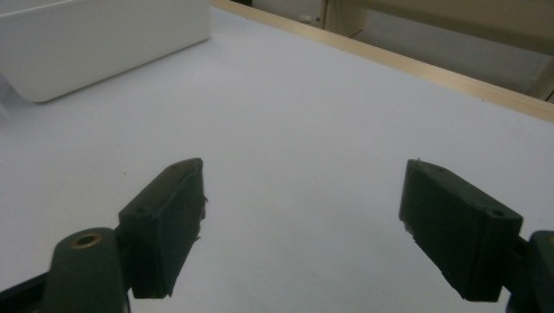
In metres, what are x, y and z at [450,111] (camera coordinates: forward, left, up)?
(0.320, -0.197, 0.051)

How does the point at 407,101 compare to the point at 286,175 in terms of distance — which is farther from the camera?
the point at 407,101

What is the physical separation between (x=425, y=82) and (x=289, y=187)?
0.250 m

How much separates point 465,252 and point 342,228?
0.148 m

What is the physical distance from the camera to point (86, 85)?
33.8cm

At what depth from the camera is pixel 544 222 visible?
0.707 ft

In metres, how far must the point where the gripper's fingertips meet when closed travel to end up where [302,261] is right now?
0.107

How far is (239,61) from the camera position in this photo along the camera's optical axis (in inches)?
15.55

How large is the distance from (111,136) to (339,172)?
0.225 m

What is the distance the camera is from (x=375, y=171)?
25.5 centimetres

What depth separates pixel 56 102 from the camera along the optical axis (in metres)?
0.318

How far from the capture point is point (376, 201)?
0.232m

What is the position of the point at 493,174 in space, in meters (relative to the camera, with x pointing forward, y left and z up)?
(0.252, -0.194, -0.016)

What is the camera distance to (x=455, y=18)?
4.517 feet

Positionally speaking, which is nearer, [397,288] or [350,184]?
[397,288]

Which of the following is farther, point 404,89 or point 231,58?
point 231,58

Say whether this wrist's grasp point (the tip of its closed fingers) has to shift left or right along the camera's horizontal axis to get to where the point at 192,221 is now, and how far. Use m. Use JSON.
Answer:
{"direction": "left", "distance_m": 0.034}

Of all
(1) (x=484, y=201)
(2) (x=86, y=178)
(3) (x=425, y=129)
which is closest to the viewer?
(1) (x=484, y=201)

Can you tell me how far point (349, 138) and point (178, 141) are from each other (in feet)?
0.556

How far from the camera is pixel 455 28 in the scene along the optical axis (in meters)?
1.401

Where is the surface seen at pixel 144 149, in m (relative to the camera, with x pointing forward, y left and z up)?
(0.270, 0.126, 0.007)

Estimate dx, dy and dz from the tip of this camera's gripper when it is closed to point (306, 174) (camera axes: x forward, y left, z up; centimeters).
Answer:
(14.0, -1.8, -0.9)

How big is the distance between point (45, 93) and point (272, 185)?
27.7 centimetres

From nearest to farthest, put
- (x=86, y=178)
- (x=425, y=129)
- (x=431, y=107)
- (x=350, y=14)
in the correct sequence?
(x=86, y=178) → (x=425, y=129) → (x=431, y=107) → (x=350, y=14)

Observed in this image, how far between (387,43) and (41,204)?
2.275m

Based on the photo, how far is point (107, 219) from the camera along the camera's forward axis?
21.5cm

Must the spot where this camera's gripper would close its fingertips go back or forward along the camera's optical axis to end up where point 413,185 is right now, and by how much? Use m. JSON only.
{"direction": "back", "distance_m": 0.023}
